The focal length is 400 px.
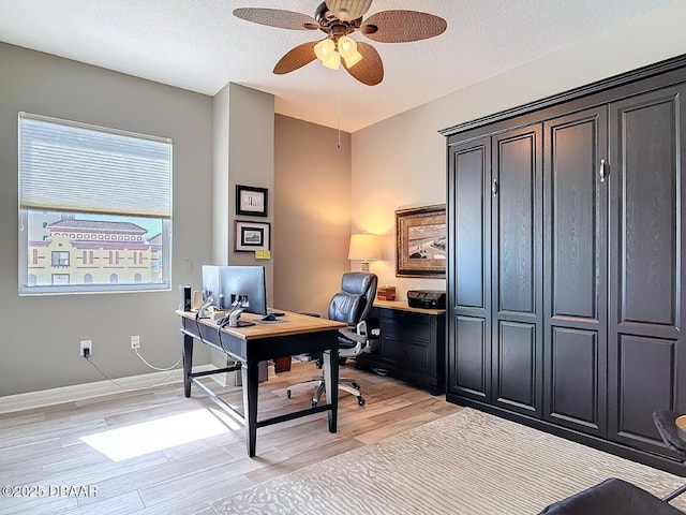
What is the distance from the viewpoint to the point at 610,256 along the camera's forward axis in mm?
2457

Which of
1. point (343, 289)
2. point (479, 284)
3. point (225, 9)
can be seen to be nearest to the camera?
point (225, 9)

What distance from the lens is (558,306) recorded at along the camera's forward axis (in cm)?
270

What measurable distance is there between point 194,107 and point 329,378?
3.02 metres

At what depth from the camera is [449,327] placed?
11.1 ft

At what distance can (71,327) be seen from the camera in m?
3.41

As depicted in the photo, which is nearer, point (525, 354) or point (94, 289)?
point (525, 354)

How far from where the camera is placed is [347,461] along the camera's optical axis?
2.37 meters

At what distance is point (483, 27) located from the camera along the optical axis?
2.88m

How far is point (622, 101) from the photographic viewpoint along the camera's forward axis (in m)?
2.41

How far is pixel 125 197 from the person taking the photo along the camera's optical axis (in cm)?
368

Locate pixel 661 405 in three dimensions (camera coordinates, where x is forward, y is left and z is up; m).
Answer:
(2.25, -1.78, -0.82)

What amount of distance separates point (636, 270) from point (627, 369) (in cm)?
58

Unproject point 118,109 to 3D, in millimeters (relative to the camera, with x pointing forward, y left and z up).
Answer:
(3635, 2022, 1327)

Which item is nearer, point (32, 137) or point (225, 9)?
point (225, 9)

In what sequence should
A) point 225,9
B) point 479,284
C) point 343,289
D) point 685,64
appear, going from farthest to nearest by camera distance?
point 343,289 > point 479,284 > point 225,9 > point 685,64

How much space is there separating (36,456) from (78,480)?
1.61 ft

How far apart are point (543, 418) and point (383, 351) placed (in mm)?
1674

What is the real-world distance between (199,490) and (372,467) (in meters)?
0.94

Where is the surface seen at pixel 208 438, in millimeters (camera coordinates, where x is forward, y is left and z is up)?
(2695, 898, -1206)

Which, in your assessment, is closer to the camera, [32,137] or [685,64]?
[685,64]

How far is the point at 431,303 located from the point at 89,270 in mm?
3047

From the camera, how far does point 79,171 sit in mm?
3455
